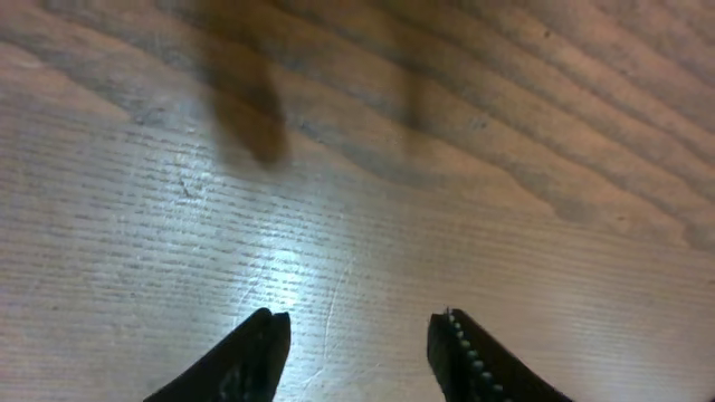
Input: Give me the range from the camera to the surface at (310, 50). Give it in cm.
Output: 10.7 cm
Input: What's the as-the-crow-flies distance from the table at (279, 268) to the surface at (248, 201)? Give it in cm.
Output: 3.0 cm
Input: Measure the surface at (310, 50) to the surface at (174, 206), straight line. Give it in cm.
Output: 6.6 cm
